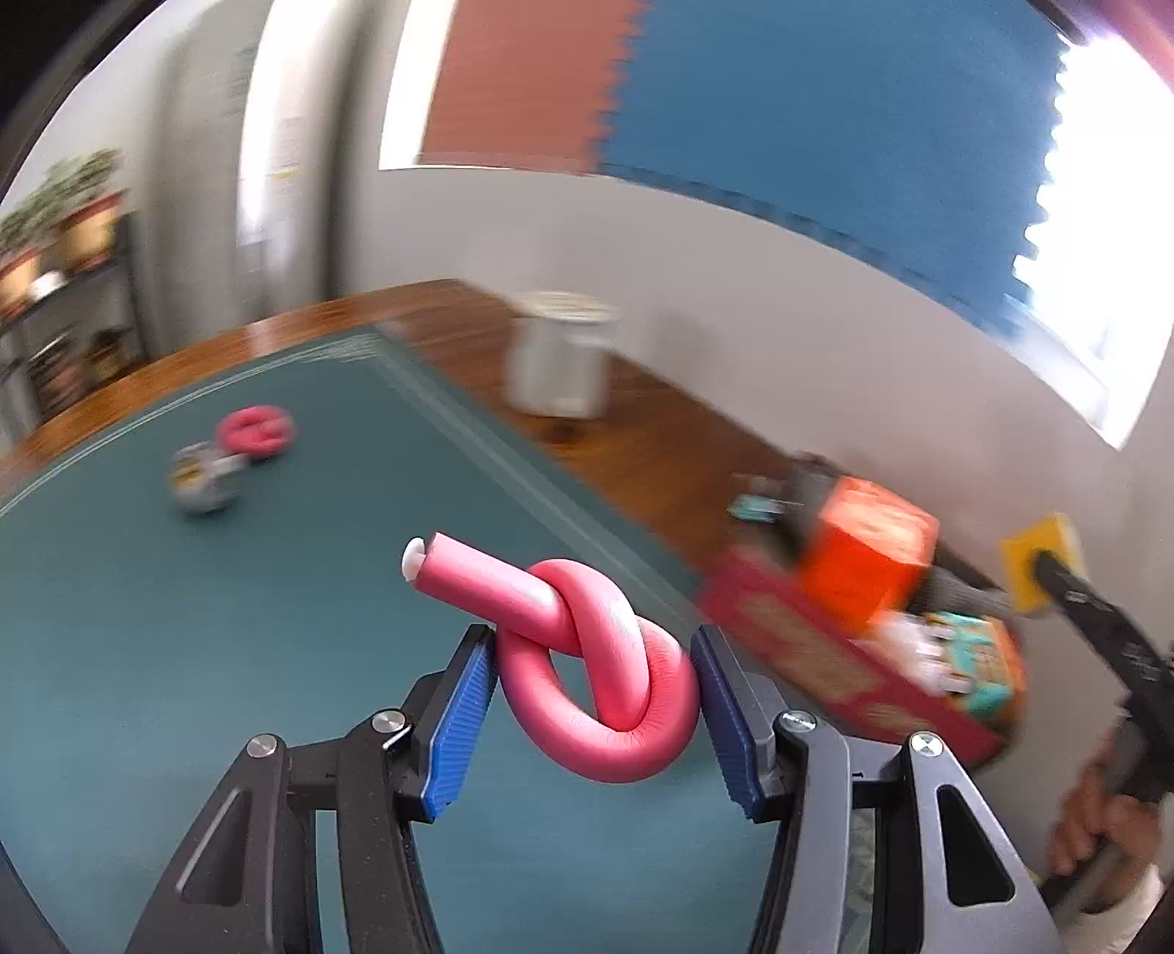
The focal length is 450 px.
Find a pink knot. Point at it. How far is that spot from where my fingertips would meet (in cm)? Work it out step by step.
Where the fingertips would meet: at (590, 633), depth ≈ 13.1 cm
Pink knot: at (564, 607), depth ≈ 10.7 cm
Ahead = object depth − fingertip depth = 10.7 − 13.1 = -2.4 cm
Right of the fingertips ≈ -0.6 cm
Down from the fingertips ≈ -1.3 cm
Distance = √(ahead² + right² + down²) = √((-2.4)² + (-0.6)² + (-1.3)²) = 2.8 cm
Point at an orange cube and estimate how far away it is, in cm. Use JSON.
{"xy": [870, 551], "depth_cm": 18.8}
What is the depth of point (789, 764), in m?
0.06
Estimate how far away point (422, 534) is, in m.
0.28
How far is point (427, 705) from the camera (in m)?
0.08
